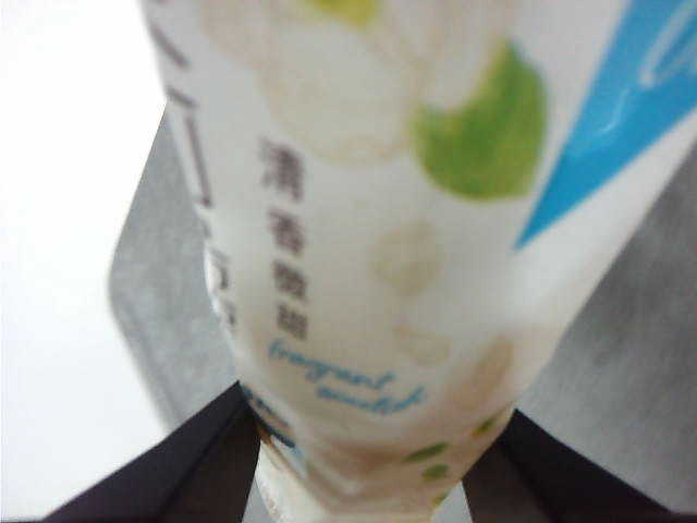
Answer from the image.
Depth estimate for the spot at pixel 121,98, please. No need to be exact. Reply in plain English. The spot at pixel 121,98 is at a depth of 0.54 m.
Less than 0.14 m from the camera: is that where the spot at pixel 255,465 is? yes
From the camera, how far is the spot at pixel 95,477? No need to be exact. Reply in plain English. The range from the camera to the spot at pixel 95,477 is 0.85 m.
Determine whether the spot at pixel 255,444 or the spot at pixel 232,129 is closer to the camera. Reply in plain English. Measured from the camera, the closer of the spot at pixel 255,444 and the spot at pixel 232,129 is the spot at pixel 232,129.
